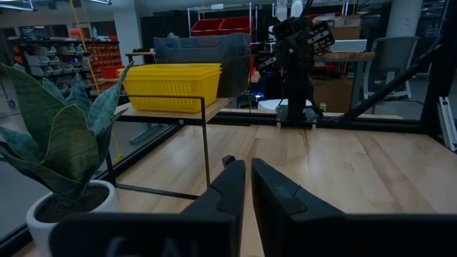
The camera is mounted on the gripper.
What translation, sideways and vertical only, points the jaws at the yellow basket at (164, 79)? Give it in millimeters.
Answer:
left: 114, up: 7
Give the straight-line distance between the small green plant at (58, 155) and the tool tip. Give it in millimeters.
Answer:
216
How should I move, left or right, to get my gripper in line with the grey basket at (216, 49)?
Answer:
left
Looking through the wrist camera, do I go up or down to face the grey basket at (216, 49) head-on?
Answer:
up
How far must the jaws travel forward to reach the level of the yellow basket at (164, 79)? Give it in millimeters.
Answer:
271
How far ahead of your fingertips is the grey basket at (216, 49), counting only the way the gripper faces? Give it in millimeters.
Answer:
393
